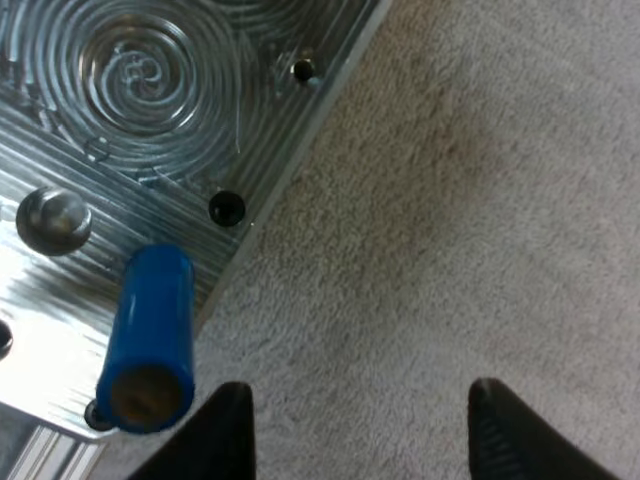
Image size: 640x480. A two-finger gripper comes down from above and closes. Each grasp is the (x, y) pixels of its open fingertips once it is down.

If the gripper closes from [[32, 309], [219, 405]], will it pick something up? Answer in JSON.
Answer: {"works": true}

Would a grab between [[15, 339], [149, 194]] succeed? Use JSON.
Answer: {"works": false, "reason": "slips"}

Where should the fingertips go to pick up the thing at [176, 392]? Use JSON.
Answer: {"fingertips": [[69, 289], [231, 352]]}

